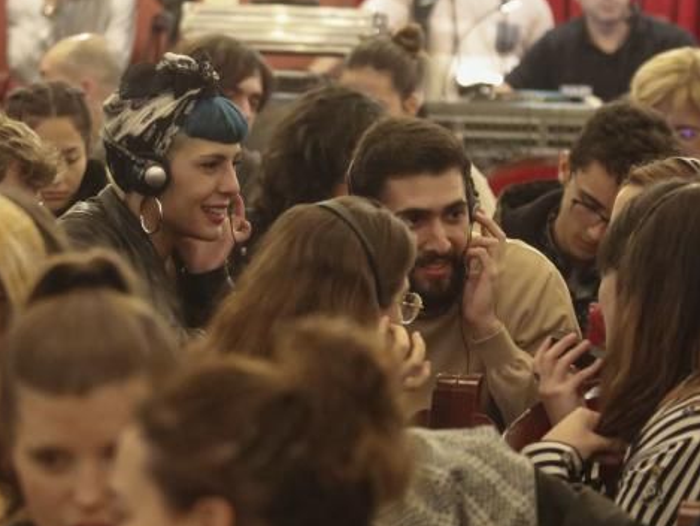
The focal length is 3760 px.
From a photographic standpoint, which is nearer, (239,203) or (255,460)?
(255,460)

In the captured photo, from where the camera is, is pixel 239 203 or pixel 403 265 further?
pixel 239 203

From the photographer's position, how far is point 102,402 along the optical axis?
3.42 metres

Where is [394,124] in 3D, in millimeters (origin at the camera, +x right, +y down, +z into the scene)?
(75, -230, 6284)

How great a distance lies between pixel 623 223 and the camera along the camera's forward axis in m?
5.05

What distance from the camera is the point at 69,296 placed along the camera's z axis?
140 inches

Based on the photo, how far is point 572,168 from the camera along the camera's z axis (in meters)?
7.14

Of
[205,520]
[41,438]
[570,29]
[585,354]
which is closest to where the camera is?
[205,520]

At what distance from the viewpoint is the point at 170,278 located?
631 centimetres

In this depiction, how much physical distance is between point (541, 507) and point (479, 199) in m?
3.39

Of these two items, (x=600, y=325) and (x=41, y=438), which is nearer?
(x=41, y=438)

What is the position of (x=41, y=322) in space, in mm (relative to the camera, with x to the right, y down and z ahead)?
(-287, 55, 3497)

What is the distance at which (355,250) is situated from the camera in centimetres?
444

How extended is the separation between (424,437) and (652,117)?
3.16 meters

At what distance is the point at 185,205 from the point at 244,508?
360cm

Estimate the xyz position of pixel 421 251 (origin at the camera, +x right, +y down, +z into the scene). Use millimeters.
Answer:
(117, -18, 6134)

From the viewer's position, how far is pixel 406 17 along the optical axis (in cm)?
1470

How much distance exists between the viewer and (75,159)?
315 inches

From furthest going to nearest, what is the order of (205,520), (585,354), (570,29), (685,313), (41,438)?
(570,29) → (585,354) → (685,313) → (41,438) → (205,520)

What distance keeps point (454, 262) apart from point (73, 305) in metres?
2.68

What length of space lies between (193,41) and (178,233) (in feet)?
10.7

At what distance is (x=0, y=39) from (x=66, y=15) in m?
2.68

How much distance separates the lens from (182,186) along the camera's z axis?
623cm
